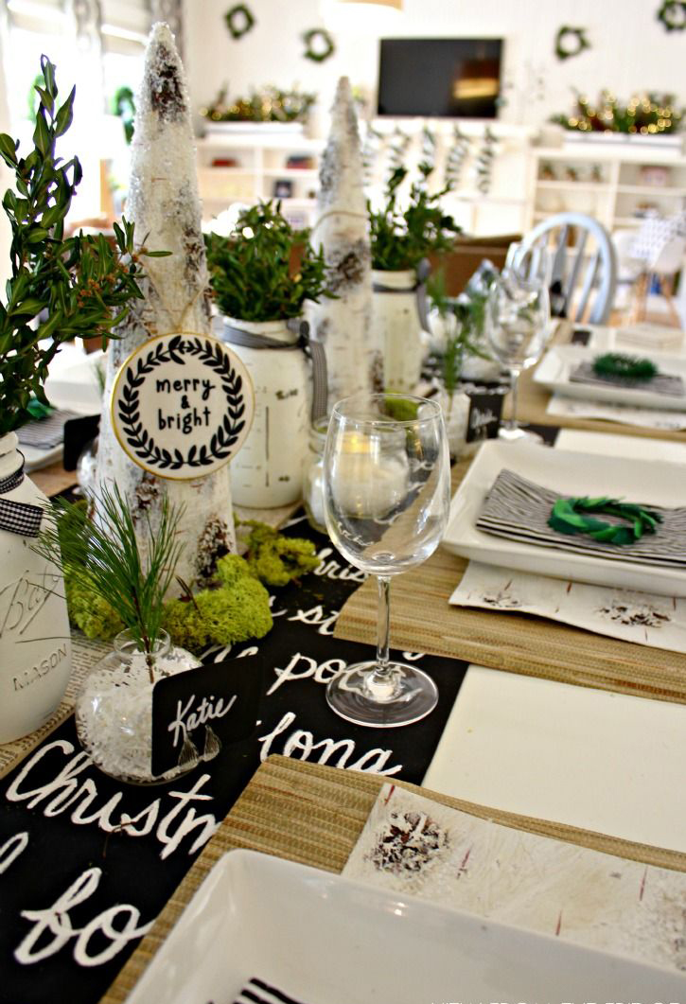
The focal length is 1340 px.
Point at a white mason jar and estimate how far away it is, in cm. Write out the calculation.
Location: (273, 420)
Edges: (270, 508), (277, 322)
Size in the image = sqrt((277 - 270)**2 + (508 - 322)**2) = 186 px
Real size ~ 16.0 cm
Depth = focal length * real size / size in the image = 1340 * 16.0 / 186 = 115.3 cm
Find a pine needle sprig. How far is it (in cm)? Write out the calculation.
Location: (117, 560)
Edges: (63, 500), (162, 616)
Size in the image = sqrt((162 - 63)**2 + (616 - 500)**2) = 153 px
Real size ~ 9.1 cm
Depth = focal length * real size / size in the image = 1340 * 9.1 / 153 = 79.7 cm
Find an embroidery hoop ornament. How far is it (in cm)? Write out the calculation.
Location: (170, 451)
Edges: (157, 475), (208, 335)
Size in the image = sqrt((208 - 157)**2 + (475 - 335)**2) = 149 px
Real size ~ 10.5 cm
Depth = focal length * real size / size in the image = 1340 * 10.5 / 149 = 94.4 cm
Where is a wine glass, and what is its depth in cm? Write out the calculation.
Location: (384, 532)
Edges: (380, 725), (387, 394)
Size in the image = sqrt((387 - 380)**2 + (725 - 394)**2) = 331 px
Real size ~ 20.5 cm
Depth = focal length * real size / size in the image = 1340 * 20.5 / 331 = 83.0 cm
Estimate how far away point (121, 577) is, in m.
0.795
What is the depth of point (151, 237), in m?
0.921
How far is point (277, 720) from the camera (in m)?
0.853
